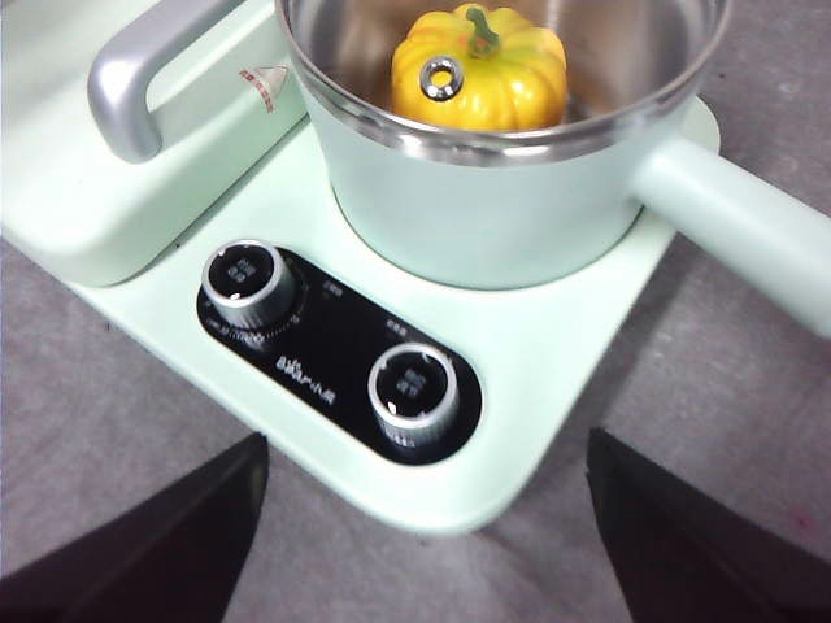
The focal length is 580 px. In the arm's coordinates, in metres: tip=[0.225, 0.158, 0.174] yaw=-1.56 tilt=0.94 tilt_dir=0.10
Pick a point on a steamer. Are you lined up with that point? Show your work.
Steamer: at (481, 214)
Where the gripper would land if it went straight down: (464, 571)
Offset right in the picture ≈ 0.013 m
Offset up in the picture ≈ 0.098 m
Picture right, in the arm's axes = (cos(yaw), sin(yaw)) = (cos(-1.56), sin(-1.56)) = (0.011, -1.000)
Picture up, in the arm's axes = (-sin(yaw), cos(yaw)) = (1.000, 0.011)
Move = offset right × picture right + offset up × picture up = 0.013 × (0.011, -1.000) + 0.098 × (1.000, 0.011) = (0.098, -0.012) m
Goal = tip + move = (0.225, 0.158) + (0.098, -0.012) = (0.323, 0.146) m
Distance to move = √(0.098² + (-0.012)²) = 0.099 m
Lined up (within 0.02 m)? 0.099 ≥ 0.02, so no
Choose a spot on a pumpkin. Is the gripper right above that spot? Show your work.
Pumpkin: at (500, 78)
Where the gripper would land if it went straight down: (464, 571)
Offset right in the picture ≈ 0.025 m
Offset up in the picture ≈ 0.171 m
Picture right, in the arm's axes = (cos(yaw), sin(yaw)) = (cos(-1.56), sin(-1.56)) = (0.011, -1.000)
Picture up, in the arm's axes = (-sin(yaw), cos(yaw)) = (1.000, 0.011)
Move = offset right × picture right + offset up × picture up = 0.025 × (0.011, -1.000) + 0.171 × (1.000, 0.011) = (0.171, -0.023) m
Goal = tip + move = (0.225, 0.158) + (0.171, -0.023) = (0.396, 0.135) m
Distance to move = √(0.171² + (-0.023)²) = 0.173 m
Lined up (within 0.02 m)? 0.173 ≥ 0.02, so no
